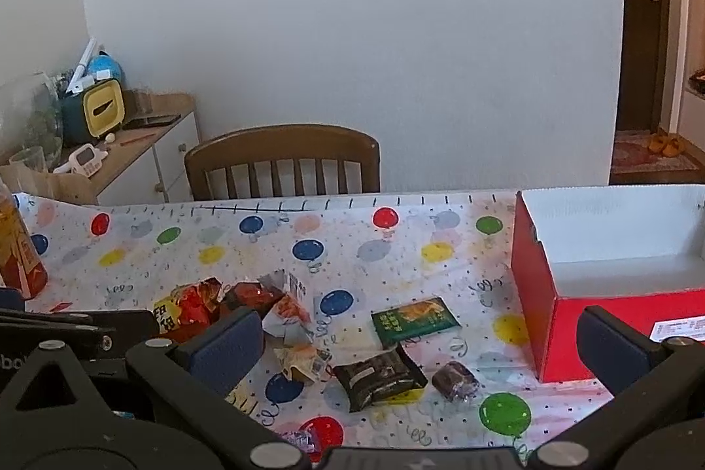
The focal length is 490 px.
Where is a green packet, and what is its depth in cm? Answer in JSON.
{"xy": [419, 317], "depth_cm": 51.2}
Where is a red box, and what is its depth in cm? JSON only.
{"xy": [673, 261], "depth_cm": 58.6}
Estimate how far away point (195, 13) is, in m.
1.225
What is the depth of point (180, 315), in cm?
44.0
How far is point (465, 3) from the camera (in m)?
1.269
